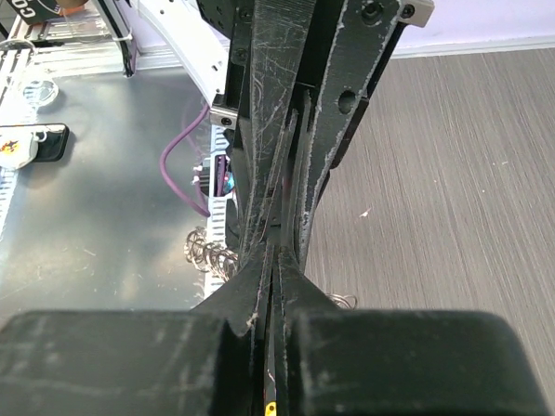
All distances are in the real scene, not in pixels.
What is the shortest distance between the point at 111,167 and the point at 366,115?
44.5 centimetres

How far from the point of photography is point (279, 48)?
133 mm

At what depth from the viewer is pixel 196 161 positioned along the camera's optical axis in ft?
1.99

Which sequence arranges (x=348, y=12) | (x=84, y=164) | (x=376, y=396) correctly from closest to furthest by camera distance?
(x=376, y=396) → (x=348, y=12) → (x=84, y=164)

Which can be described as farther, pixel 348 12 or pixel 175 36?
pixel 175 36

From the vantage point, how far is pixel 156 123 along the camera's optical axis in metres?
0.65

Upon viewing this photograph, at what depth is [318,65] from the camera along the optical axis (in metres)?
0.14

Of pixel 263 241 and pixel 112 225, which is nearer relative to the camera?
pixel 263 241

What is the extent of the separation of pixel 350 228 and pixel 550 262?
27.9 centimetres

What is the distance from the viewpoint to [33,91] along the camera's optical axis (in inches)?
26.88

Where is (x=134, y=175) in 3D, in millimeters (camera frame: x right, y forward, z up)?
(-238, 603, 53)

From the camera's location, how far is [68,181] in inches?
23.89

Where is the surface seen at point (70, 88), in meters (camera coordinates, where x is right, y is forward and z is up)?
(-0.401, 0.699, 0.231)

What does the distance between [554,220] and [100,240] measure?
67.7 centimetres

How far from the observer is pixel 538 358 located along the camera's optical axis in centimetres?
45.0

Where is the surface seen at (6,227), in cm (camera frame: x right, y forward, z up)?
(-43.2, 57.7, -3.0)

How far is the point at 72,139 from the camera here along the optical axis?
64.4 cm

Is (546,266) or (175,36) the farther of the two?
(546,266)

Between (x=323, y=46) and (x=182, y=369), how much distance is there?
0.13 m

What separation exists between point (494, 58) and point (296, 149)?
0.70 meters

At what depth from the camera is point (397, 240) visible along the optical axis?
0.53 meters

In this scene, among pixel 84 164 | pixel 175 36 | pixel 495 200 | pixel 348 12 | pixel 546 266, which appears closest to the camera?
pixel 348 12

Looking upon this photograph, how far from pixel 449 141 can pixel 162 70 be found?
1.778 ft
